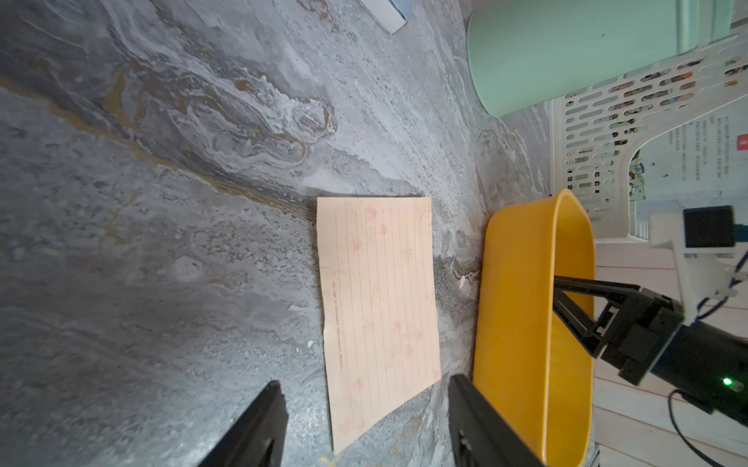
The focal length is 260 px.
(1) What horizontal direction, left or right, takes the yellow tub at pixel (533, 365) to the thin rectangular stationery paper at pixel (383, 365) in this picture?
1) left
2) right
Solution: 1)
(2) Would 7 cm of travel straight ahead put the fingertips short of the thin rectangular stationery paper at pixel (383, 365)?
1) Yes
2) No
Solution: 2)
